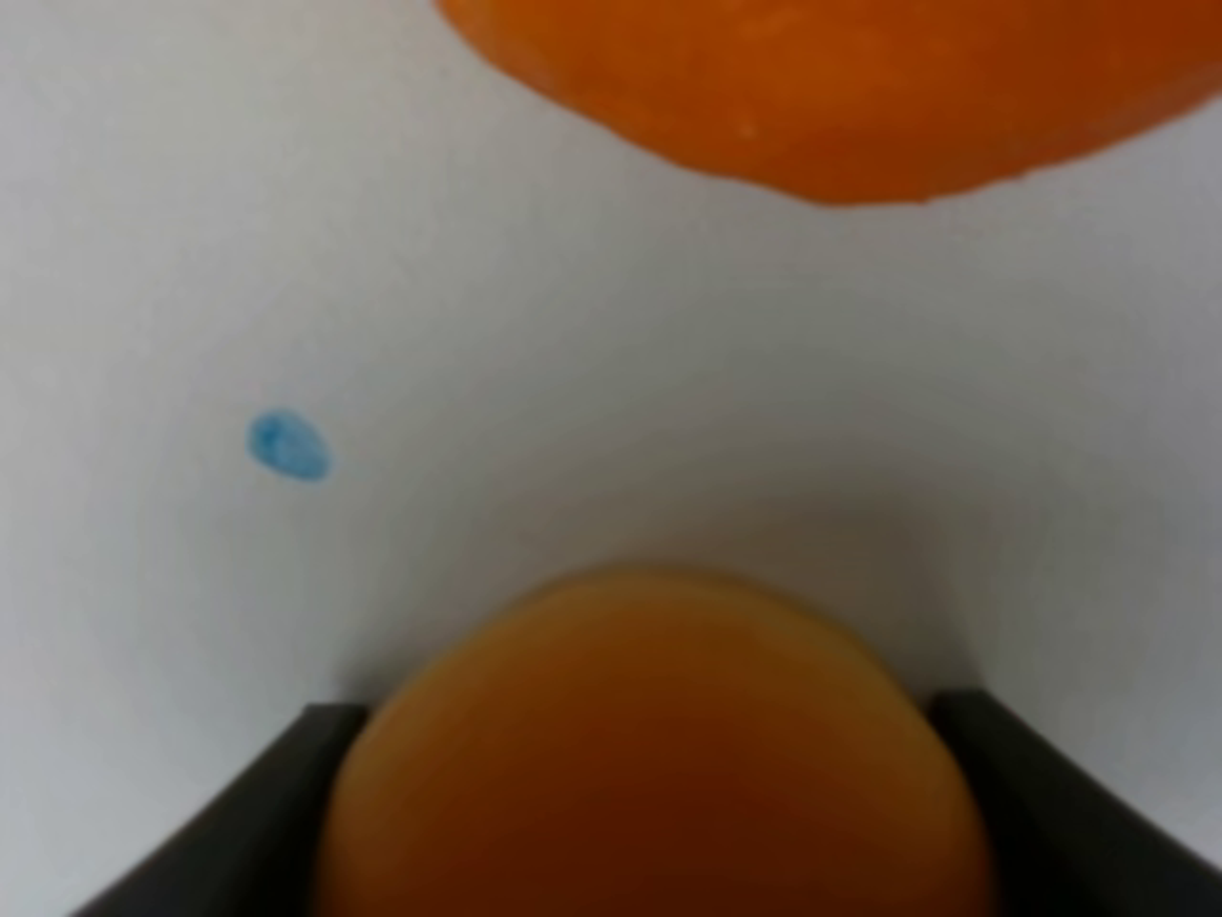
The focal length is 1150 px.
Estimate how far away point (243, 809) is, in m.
0.095
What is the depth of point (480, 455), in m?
0.112
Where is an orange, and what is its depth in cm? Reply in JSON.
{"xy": [652, 744], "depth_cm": 9.0}
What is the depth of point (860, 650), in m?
0.112
